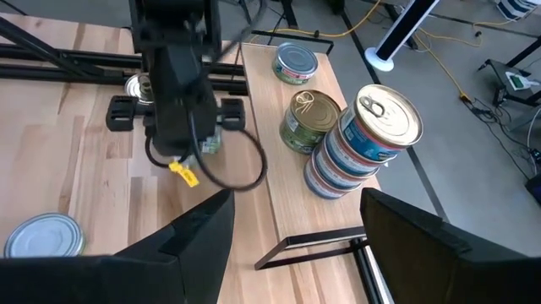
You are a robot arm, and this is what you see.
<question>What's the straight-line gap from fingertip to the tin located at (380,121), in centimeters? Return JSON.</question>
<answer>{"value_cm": 23.0}</answer>
